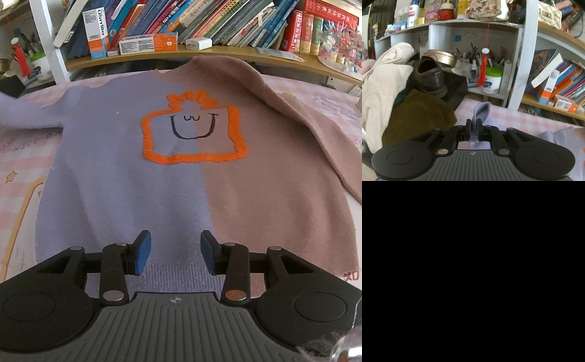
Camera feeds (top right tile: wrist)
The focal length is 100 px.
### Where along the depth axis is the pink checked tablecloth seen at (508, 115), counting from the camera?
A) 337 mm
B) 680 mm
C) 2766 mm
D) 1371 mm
A

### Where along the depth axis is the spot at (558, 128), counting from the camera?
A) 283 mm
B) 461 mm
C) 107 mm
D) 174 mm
A

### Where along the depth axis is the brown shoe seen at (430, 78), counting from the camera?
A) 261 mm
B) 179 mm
A

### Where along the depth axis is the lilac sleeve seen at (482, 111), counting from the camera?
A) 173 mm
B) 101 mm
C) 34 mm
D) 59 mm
A

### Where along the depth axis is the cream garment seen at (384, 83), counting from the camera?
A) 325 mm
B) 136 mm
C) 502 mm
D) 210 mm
D

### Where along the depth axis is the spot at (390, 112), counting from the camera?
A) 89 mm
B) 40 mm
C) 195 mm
C

